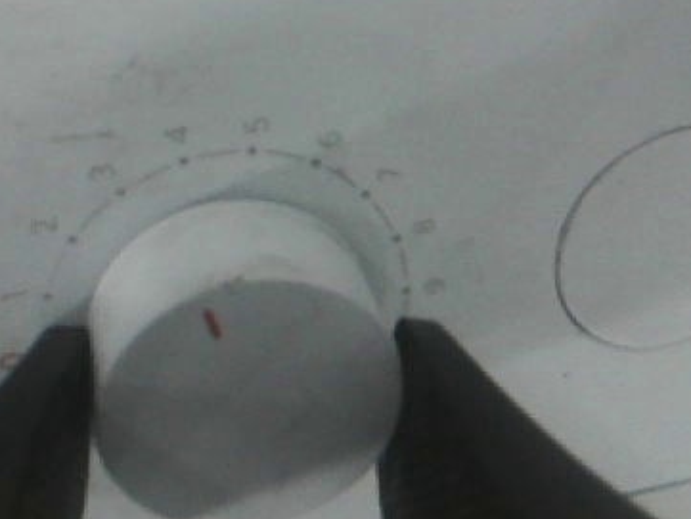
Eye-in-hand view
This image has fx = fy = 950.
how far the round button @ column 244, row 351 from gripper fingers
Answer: 1.7cm
